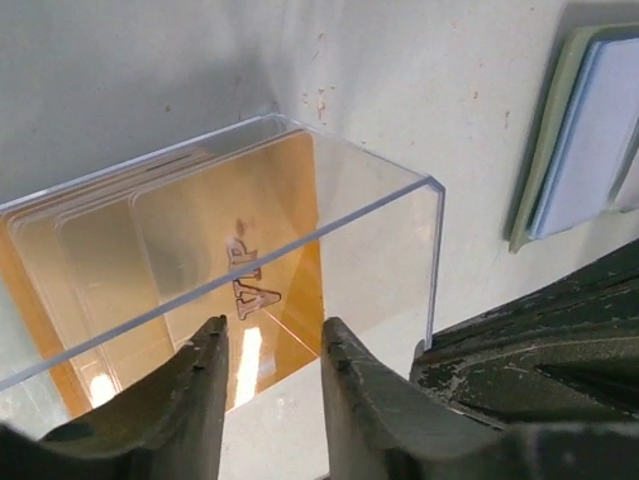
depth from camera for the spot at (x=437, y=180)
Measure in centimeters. Approximately 22.2 centimeters.
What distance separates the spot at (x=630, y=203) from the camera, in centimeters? 32.0 centimeters.
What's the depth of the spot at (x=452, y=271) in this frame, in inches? Maybe 10.2 inches.
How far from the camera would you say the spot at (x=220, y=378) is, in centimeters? 13.6 centimeters, roughly.
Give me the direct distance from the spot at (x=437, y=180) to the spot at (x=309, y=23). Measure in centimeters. Around 9.0 centimeters.
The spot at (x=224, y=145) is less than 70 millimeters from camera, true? No
